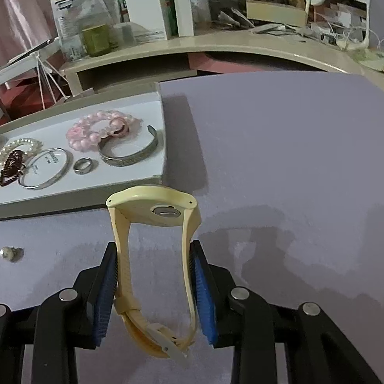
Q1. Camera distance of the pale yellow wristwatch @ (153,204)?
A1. 114 millimeters

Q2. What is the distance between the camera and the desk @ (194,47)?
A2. 575 millimeters

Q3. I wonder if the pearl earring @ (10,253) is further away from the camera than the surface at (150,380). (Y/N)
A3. Y

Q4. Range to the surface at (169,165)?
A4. 228 millimeters

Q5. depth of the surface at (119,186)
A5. 178 millimeters

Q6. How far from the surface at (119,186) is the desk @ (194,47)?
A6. 559 millimeters

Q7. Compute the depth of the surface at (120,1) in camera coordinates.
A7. 562 millimeters

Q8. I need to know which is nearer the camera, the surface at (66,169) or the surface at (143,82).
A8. The surface at (66,169)

